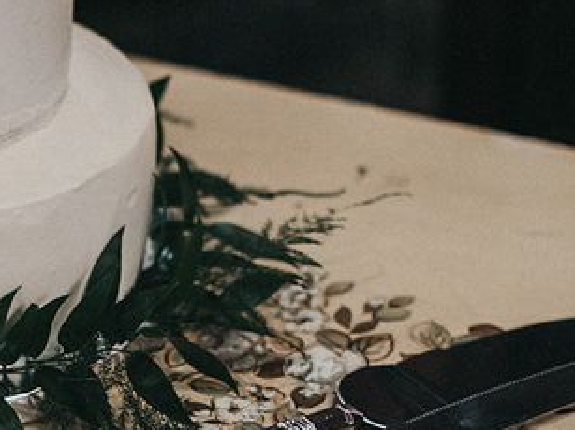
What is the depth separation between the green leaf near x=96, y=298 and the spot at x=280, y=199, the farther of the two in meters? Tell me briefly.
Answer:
About 0.18 m further away.
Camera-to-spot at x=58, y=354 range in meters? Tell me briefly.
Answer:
Close to 1.07 m.
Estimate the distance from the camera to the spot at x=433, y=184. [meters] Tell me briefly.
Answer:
That's 1.23 m.
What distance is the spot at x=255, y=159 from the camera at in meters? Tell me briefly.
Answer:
It's about 1.27 m away.
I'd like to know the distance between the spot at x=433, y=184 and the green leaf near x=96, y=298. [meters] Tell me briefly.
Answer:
I'd say 0.28 m.
